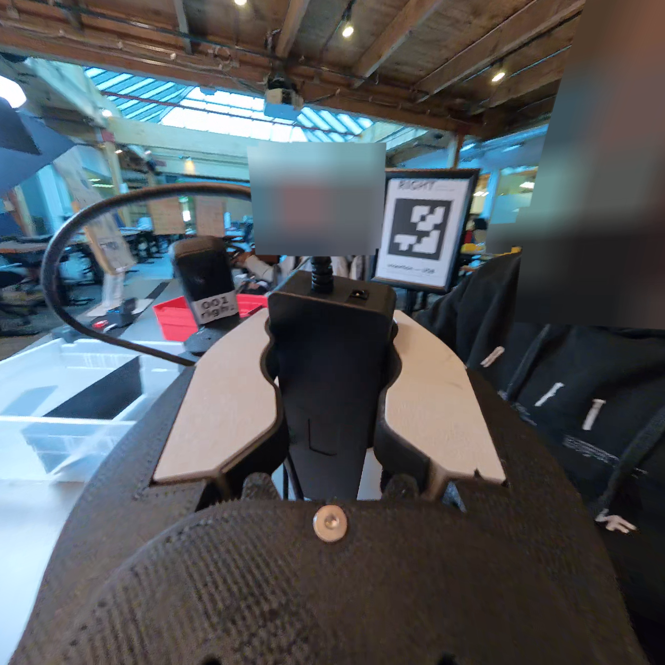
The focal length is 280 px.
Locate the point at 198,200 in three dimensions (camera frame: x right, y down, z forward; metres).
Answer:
(-1.102, -1.085, 2.296)

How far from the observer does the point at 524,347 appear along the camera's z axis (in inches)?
13.65

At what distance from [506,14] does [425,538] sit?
5.424 metres

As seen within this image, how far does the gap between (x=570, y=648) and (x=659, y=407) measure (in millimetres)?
318

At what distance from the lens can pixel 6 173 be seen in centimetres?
50.1

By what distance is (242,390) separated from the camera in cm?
8.3

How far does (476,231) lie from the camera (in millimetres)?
4022

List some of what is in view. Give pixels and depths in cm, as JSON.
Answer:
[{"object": "black hub", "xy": [329, 360], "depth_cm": 10.9}]

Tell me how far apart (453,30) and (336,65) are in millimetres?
1786

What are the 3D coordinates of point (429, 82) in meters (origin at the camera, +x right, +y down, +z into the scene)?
(1.628, -4.178, 4.658)

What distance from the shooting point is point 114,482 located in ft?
0.194

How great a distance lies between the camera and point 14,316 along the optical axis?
9.410 ft

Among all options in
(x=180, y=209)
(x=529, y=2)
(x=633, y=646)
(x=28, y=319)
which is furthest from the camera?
(x=529, y=2)

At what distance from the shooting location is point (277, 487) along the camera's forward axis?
35.0 cm

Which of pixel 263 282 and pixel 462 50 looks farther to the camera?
pixel 462 50

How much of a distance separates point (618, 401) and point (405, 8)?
4894mm

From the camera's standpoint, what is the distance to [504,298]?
1.242ft
